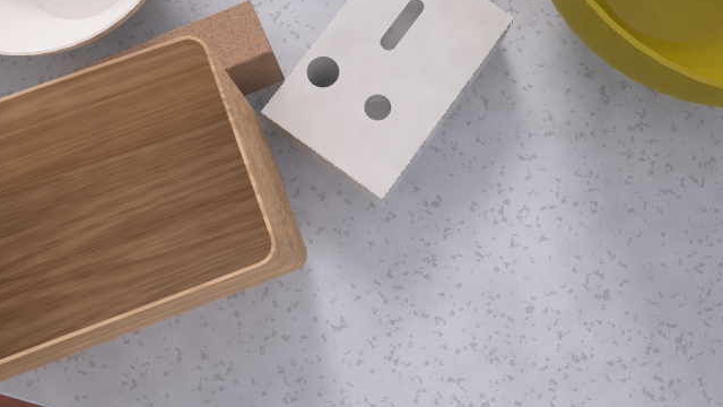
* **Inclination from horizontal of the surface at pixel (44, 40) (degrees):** 46
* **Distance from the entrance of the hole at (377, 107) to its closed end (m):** 0.013
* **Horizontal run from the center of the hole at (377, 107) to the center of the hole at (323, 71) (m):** 0.038
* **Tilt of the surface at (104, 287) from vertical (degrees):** 90
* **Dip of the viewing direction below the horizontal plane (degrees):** 83
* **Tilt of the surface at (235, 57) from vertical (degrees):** 89
